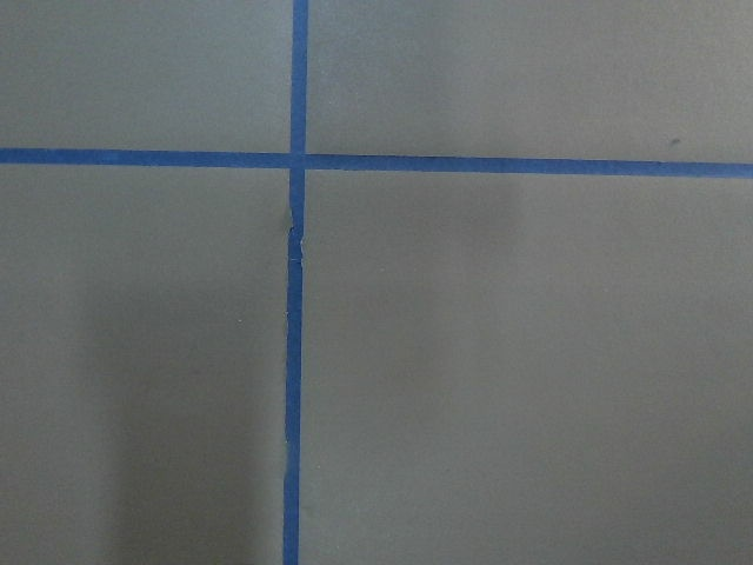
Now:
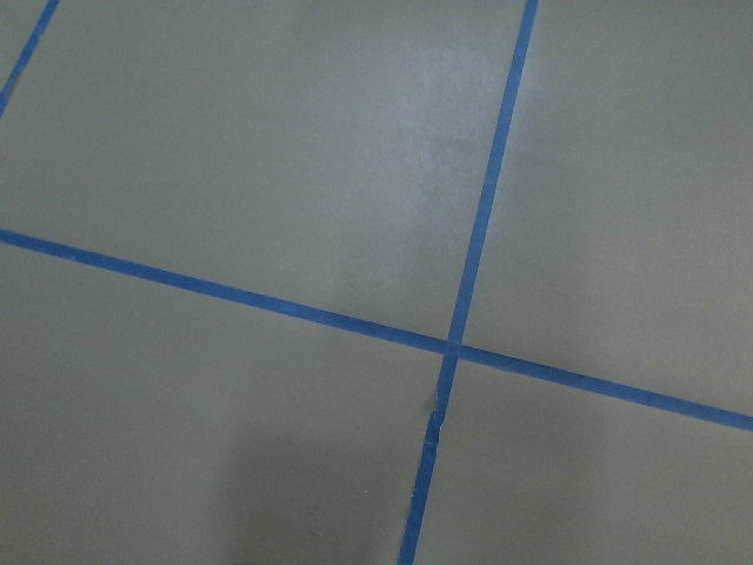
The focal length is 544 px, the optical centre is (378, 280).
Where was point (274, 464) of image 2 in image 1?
[139, 319]
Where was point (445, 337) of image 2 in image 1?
[286, 149]
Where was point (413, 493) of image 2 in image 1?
[288, 311]
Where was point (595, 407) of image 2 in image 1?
[451, 186]
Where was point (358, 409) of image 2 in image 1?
[212, 244]
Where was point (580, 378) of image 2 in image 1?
[431, 160]
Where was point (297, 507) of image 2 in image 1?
[174, 354]
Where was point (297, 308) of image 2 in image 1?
[118, 155]
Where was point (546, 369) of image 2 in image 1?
[396, 159]
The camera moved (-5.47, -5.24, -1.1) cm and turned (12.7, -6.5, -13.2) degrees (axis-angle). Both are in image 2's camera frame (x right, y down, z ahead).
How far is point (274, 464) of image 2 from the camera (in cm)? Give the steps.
Match in image 1: (139, 319)
Lens distortion: small
Corrected for the turn = (139, 319) rotated by (-12.7, 6.5, 13.2) degrees = (187, 390)
Parallax in x = 187 - 274 = -87 px
Pixels from centre = 187 - 378 = -191 px
Depth = (focal length × move right - pixels from centre × move ahead) / parallax = (544 × (-5.47) - (-191) × (-1.1)) / (-87) = (-2975.68 - 210.1) / (-87) = -3185.78 / (-87) = 36.6 cm
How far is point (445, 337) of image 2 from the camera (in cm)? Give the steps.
Match in image 1: (286, 149)
Lens distortion: small
Corrected for the turn = (286, 149) rotated by (-12.7, 6.5, 13.2) degrees = (367, 262)
Parallax in x = 367 - 445 = -78 px
Pixels from centre = 367 - 378 = -11 px
Depth = (focal length × move right - pixels from centre × move ahead) / parallax = (544 × (-5.47) - (-11) × (-1.1)) / (-78) = (-2975.68 - 12.1) / (-78) = -2987.78 / (-78) = 38.3 cm
